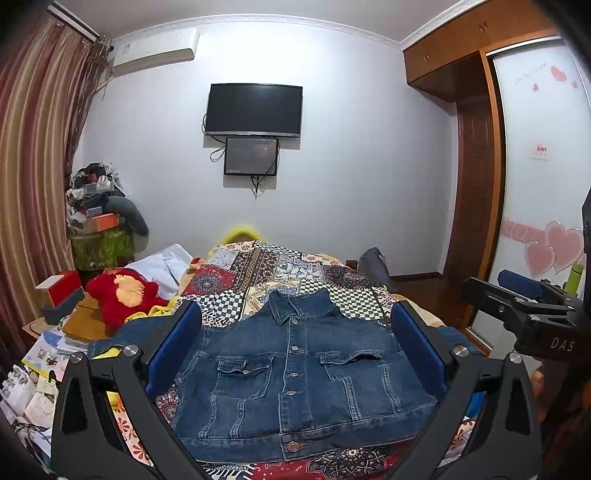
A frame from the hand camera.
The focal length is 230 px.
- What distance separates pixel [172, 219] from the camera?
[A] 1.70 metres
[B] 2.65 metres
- [A] 1.70 metres
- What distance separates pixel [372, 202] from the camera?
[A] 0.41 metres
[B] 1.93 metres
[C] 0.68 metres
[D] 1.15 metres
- [B] 1.93 metres
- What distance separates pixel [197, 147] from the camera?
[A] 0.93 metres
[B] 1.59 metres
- [B] 1.59 metres
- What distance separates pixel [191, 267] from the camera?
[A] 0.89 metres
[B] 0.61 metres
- [A] 0.89 metres
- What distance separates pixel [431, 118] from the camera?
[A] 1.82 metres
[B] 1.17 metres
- [A] 1.82 metres
